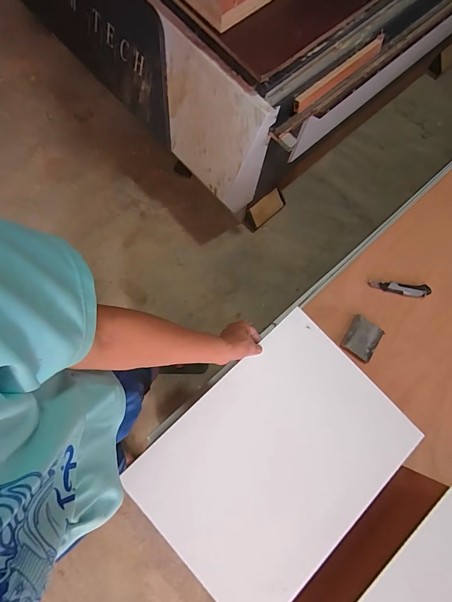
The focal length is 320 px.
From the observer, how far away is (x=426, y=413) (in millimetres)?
863

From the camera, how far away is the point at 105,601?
1084 mm

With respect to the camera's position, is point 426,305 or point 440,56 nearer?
point 426,305

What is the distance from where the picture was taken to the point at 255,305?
1.374 metres

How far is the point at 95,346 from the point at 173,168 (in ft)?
4.228

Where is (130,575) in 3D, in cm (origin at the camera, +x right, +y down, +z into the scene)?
(-33.8, 96.9, 111.6)

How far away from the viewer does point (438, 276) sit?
36.61 inches

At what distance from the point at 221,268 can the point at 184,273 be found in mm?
166

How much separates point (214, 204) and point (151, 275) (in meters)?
0.421

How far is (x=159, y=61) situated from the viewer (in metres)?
0.918

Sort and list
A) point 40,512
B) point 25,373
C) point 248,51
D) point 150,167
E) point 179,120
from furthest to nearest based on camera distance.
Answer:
point 150,167
point 179,120
point 248,51
point 40,512
point 25,373

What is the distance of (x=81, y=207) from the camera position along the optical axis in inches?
59.18

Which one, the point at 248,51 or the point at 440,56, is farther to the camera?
the point at 440,56

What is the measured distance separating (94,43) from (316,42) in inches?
32.37

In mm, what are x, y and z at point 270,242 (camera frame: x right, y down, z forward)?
(195, -257, 1389)

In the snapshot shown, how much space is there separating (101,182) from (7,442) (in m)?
1.481

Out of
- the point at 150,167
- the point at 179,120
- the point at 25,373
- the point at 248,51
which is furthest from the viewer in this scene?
the point at 150,167

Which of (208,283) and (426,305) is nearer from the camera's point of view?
(426,305)

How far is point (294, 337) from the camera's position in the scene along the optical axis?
25.65 inches

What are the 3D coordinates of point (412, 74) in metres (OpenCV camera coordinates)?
(0.822, -0.997, 1.387)

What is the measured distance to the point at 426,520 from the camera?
0.603 metres

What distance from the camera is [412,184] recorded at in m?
1.444

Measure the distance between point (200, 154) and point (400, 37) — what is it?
0.658 meters
